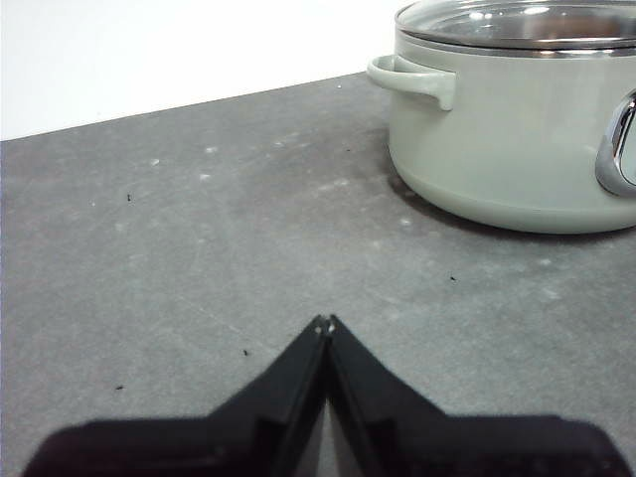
The distance between the lens and pixel (393, 146) is 39 centimeters.
In camera coordinates, the pot at (497, 129) has a depth of 28 centimeters.
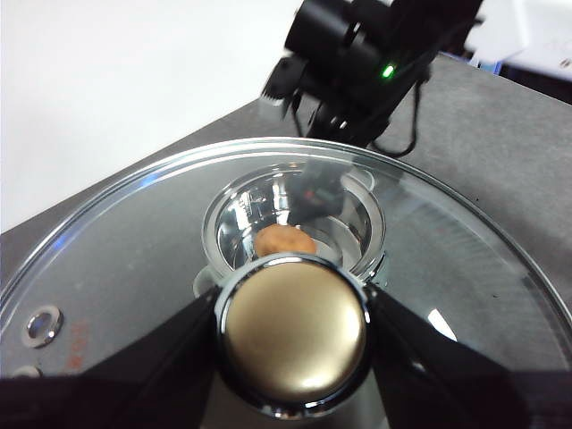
The distance between the lens and pixel (410, 185) is 21 centimeters.
In camera coordinates, the lid at (117, 269) has a depth of 19 centimeters.
